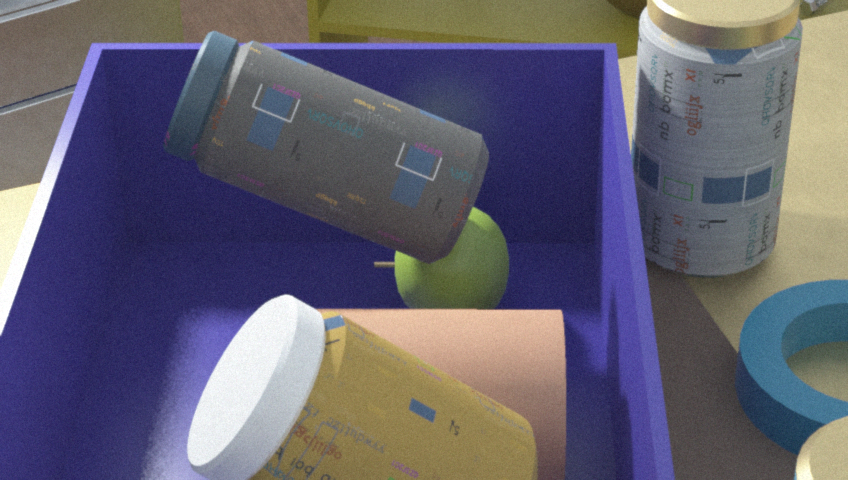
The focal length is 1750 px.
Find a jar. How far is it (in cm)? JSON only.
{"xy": [328, 147], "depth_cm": 77.3}
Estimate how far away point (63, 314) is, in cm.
78.7
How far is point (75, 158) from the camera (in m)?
0.810
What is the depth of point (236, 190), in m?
0.914
